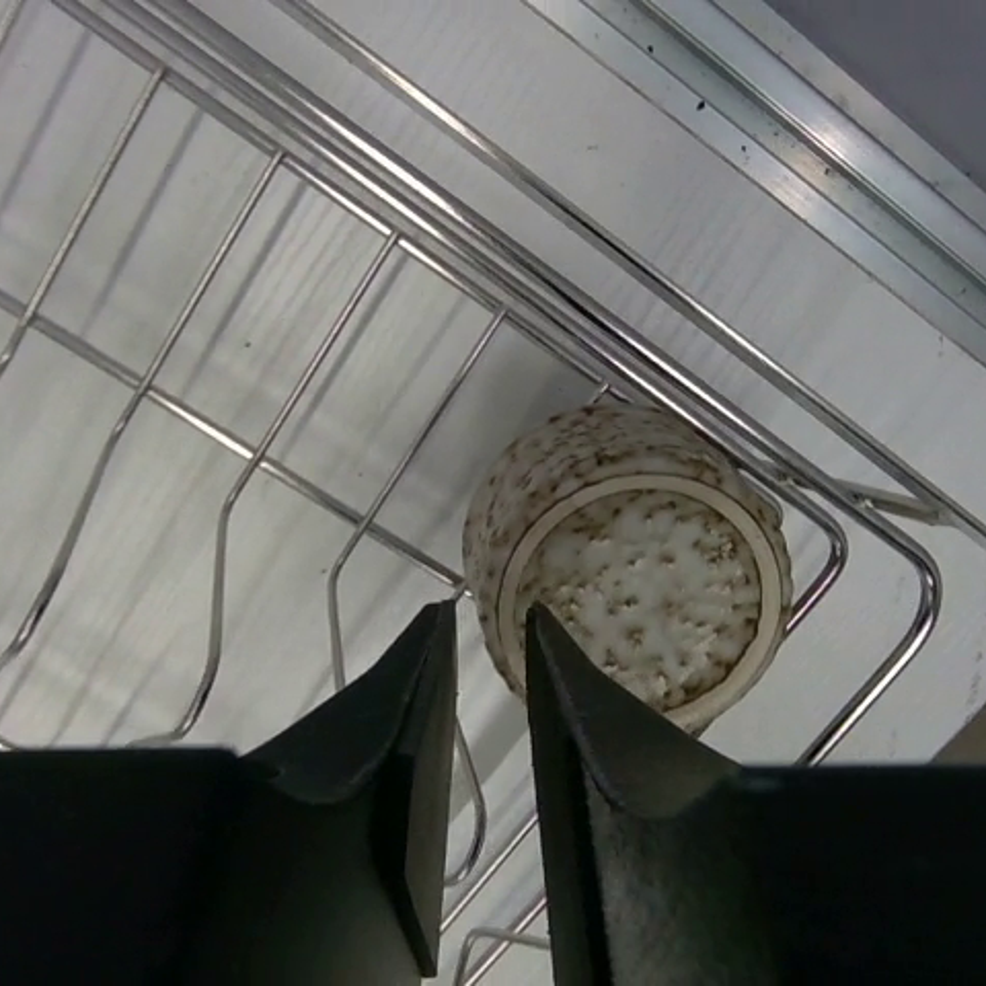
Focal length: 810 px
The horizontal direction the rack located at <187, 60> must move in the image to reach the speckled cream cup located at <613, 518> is right.
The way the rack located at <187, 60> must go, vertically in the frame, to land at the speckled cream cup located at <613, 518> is down.
